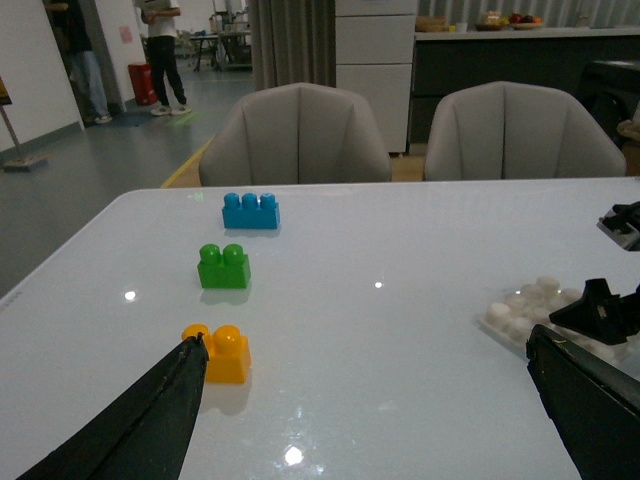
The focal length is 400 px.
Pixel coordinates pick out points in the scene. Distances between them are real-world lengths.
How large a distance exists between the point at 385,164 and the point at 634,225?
0.59 metres

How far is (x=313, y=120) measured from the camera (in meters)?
0.97

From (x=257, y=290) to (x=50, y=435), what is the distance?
0.27 metres

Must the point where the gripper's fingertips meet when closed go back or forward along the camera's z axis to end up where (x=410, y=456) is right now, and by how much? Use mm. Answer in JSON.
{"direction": "forward", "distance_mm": 237}

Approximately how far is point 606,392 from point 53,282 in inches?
26.87

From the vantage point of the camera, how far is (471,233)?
673mm

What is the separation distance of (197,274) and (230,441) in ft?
0.94

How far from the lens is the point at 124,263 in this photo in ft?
2.05

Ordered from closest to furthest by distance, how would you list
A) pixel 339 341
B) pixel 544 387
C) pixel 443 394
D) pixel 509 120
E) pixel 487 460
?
pixel 544 387 → pixel 487 460 → pixel 443 394 → pixel 339 341 → pixel 509 120

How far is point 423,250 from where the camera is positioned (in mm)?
628

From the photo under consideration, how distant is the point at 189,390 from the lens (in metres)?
0.09

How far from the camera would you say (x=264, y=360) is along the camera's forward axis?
1.429 ft

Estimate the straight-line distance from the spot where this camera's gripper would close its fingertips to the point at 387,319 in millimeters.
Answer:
401

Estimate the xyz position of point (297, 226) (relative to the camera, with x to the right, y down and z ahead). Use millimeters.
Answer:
(-40, -34, 711)

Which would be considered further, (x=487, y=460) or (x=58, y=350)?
(x=58, y=350)

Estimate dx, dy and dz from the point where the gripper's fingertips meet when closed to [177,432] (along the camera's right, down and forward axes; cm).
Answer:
(-3.9, 1.8, -1.8)

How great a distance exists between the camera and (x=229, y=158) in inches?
38.15

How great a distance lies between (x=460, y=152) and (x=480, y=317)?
575 mm

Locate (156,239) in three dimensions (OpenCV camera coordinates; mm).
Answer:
(-283, -11, 689)

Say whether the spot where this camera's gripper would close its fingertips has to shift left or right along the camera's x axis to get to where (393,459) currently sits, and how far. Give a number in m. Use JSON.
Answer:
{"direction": "right", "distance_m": 0.054}

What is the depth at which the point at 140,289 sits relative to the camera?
560mm

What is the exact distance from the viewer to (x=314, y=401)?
15.28 inches

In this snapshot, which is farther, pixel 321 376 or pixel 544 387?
pixel 321 376

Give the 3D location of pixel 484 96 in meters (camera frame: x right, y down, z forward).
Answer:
(0.385, -0.349, 0.928)

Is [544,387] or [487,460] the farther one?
[487,460]

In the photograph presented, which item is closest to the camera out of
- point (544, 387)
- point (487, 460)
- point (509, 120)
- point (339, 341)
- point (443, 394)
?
point (544, 387)
